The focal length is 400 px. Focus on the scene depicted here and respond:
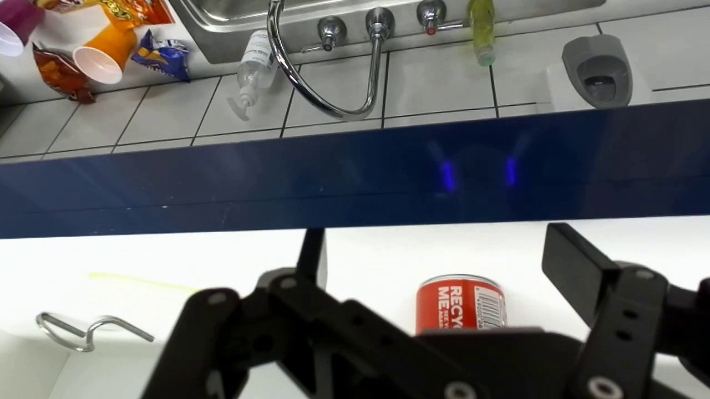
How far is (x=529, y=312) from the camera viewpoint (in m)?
0.29

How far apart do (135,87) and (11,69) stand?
30.9 cm

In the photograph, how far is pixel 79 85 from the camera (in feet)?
3.23

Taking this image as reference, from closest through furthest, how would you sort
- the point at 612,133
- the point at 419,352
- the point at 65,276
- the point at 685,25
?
the point at 419,352, the point at 612,133, the point at 65,276, the point at 685,25

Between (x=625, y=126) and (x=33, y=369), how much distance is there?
71.2cm

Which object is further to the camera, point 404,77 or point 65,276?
point 404,77

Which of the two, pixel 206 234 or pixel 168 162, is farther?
pixel 168 162

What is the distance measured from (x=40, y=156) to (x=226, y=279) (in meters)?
0.93

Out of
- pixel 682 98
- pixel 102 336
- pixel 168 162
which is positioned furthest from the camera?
pixel 682 98

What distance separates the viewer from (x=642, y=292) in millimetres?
104

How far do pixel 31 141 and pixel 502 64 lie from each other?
1.11 meters

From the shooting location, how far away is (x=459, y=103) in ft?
2.43

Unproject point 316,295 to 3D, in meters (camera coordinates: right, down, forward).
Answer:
(-0.011, 0.027, 0.107)

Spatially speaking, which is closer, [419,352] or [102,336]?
[419,352]

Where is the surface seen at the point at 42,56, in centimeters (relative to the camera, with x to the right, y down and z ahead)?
(-73.3, -32.3, 94.1)

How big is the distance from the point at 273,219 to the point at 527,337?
168mm

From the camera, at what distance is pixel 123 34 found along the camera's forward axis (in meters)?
0.85

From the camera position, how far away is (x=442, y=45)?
2.786 feet

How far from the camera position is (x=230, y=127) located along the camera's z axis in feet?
2.78

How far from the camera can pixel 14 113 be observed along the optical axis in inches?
43.21

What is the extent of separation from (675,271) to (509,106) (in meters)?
0.53

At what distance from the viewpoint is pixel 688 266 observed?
218 millimetres

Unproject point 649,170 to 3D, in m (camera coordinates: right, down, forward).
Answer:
(0.143, -0.012, 0.199)
